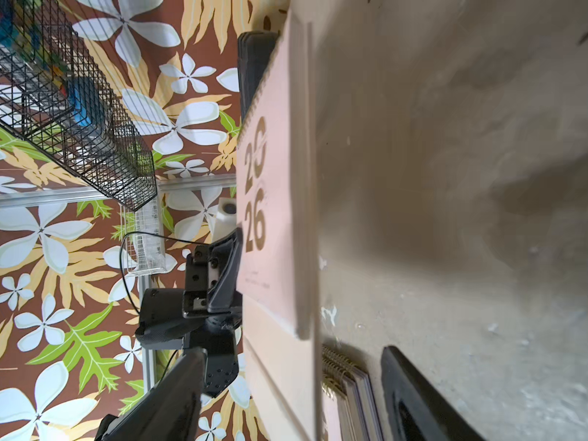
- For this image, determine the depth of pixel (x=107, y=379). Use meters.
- I'd say 0.742 meters.
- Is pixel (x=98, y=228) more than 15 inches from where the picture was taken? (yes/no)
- yes
